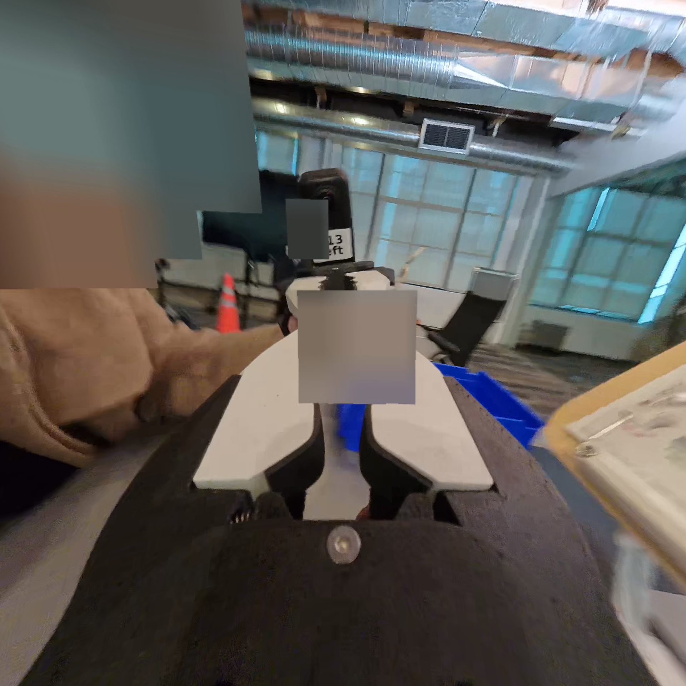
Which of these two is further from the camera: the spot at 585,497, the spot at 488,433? The spot at 585,497.
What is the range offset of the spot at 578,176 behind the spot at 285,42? 121.9 cm.
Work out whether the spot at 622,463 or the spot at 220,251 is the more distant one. The spot at 220,251.
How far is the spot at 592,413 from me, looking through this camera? 25.1 cm.
